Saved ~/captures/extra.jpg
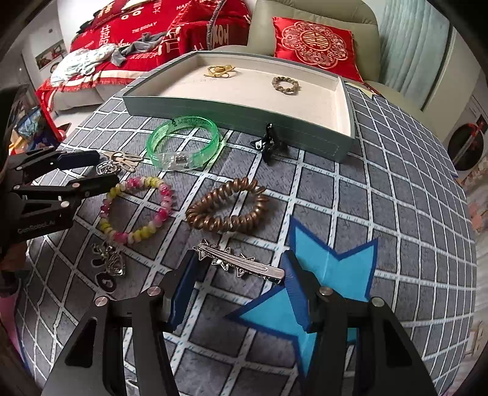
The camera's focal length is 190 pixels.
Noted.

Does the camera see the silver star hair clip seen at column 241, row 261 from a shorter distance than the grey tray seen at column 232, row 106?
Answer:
Yes
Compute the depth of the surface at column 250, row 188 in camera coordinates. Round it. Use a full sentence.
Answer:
The surface at column 250, row 188 lies at roughly 14 cm from the camera.
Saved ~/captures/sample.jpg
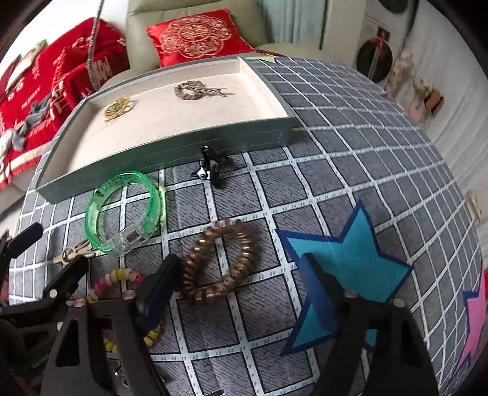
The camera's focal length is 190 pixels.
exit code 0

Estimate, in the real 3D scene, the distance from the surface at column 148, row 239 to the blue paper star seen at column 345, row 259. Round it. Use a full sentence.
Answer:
A string stretched from the surface at column 148, row 239 to the blue paper star seen at column 345, row 259 would measure 15 cm.
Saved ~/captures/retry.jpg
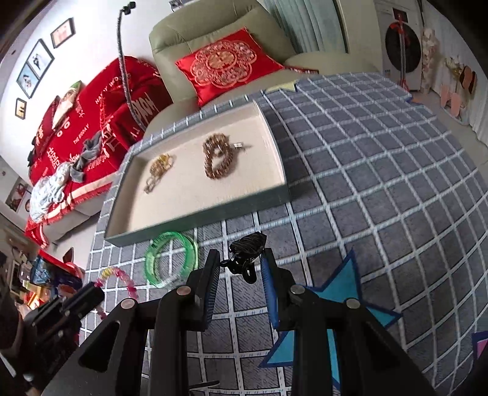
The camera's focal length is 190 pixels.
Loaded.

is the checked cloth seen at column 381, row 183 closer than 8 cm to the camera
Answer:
No
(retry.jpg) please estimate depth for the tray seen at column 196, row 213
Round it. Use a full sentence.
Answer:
The range from the camera to the tray seen at column 196, row 213 is 20 cm.
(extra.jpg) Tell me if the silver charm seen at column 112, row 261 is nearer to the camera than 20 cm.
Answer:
Yes
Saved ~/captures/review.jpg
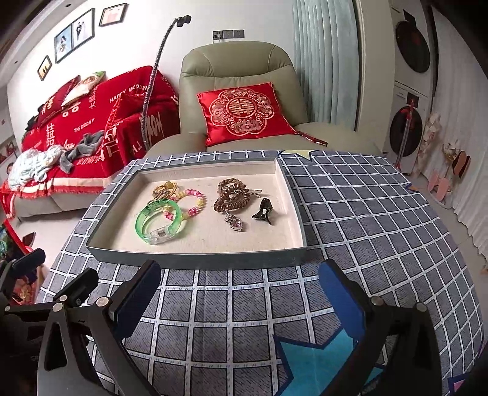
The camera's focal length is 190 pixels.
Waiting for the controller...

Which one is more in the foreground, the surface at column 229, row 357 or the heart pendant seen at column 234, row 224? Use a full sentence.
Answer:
Out of the surface at column 229, row 357 and the heart pendant seen at column 234, row 224, closest to the camera is the surface at column 229, row 357.
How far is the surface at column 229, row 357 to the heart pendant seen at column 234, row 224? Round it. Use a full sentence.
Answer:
The 3D distance between the surface at column 229, row 357 and the heart pendant seen at column 234, row 224 comes to 17 cm.
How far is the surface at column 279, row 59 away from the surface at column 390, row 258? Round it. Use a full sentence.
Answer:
The actual distance between the surface at column 279, row 59 and the surface at column 390, row 258 is close to 124 cm.
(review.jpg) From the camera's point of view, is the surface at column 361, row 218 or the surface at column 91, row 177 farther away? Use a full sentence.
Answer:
Comparing how far the surface at column 91, row 177 and the surface at column 361, row 218 are from the camera, the farther is the surface at column 91, row 177.
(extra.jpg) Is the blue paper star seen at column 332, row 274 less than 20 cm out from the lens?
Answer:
Yes
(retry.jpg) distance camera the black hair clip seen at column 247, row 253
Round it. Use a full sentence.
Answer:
In camera coordinates, the black hair clip seen at column 247, row 253 has a depth of 11 cm.
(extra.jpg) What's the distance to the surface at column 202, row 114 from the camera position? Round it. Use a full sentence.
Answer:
From where the picture was taken, the surface at column 202, row 114 is about 18 cm away.
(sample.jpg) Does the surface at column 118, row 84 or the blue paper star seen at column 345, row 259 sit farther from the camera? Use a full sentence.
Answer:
Given the surface at column 118, row 84 and the blue paper star seen at column 345, row 259, the farther one from the lens is the surface at column 118, row 84.
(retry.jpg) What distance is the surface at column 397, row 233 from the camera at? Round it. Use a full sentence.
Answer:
The distance from the camera to the surface at column 397, row 233 is 14 cm.
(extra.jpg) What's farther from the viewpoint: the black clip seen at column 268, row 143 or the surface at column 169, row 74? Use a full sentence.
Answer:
For the black clip seen at column 268, row 143 versus the surface at column 169, row 74, the deeper object is the surface at column 169, row 74.
